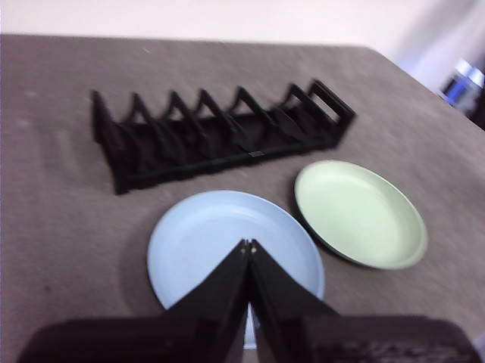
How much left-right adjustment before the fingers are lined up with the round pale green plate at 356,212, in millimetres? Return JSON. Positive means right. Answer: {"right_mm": 165}
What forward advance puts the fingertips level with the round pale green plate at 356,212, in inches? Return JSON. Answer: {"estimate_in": 14.2}
